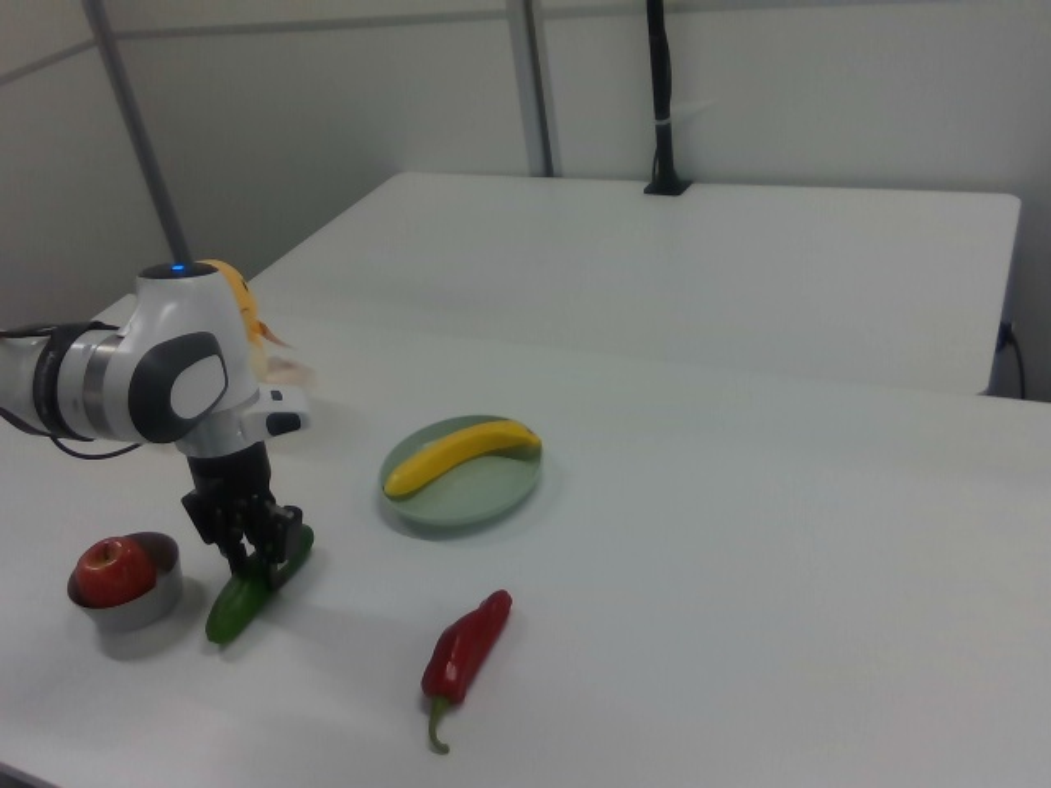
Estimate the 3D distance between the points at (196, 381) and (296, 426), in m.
0.141
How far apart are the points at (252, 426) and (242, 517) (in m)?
0.109
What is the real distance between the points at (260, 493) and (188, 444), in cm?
9.0
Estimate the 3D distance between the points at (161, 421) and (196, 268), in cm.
14.9
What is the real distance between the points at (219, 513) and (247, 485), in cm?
6.0
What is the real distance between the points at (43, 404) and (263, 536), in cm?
26.6
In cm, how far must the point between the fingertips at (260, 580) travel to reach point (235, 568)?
2.9
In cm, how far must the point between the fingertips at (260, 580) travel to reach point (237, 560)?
3.2
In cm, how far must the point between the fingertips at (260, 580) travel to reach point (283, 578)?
3.5
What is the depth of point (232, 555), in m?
1.056
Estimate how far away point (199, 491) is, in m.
0.983
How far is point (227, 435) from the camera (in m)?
0.940
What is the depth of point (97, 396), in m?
0.820
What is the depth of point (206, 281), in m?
0.884
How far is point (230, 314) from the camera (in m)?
0.913
